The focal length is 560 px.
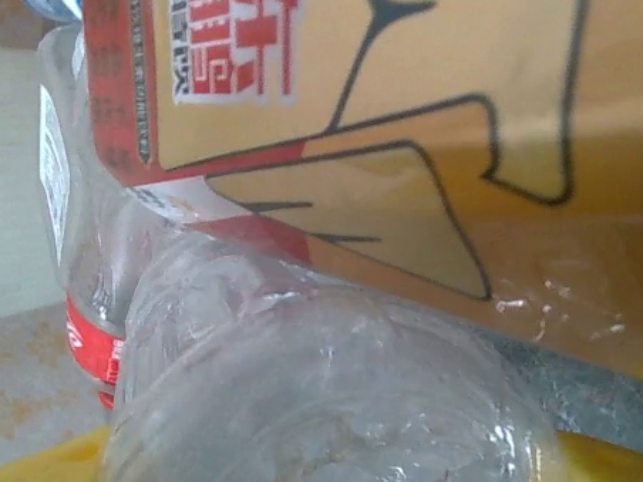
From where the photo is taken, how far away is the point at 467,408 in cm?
7.7

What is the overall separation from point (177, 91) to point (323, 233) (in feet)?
0.104

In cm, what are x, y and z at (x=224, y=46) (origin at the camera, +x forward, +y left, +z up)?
(6.5, 1.1, 2.3)

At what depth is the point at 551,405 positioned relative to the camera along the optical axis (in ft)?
0.372

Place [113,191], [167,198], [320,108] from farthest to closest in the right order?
1. [113,191]
2. [167,198]
3. [320,108]

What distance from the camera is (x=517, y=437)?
7.8 cm

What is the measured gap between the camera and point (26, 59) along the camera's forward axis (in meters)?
0.453

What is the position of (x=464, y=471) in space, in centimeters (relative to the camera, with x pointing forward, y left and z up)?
(7.4, -1.9, -3.1)

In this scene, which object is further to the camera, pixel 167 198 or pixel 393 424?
pixel 167 198

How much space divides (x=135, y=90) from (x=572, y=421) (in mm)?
103

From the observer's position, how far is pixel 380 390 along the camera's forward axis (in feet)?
0.248

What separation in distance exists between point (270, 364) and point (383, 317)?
1.8cm

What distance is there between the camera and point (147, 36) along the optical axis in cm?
8.5

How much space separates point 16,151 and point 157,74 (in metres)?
0.380

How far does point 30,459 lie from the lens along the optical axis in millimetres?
81

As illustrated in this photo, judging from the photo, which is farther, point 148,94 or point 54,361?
point 54,361

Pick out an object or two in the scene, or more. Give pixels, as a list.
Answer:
- orange-labelled bottle (458,98)

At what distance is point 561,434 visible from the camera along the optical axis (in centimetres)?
8.5
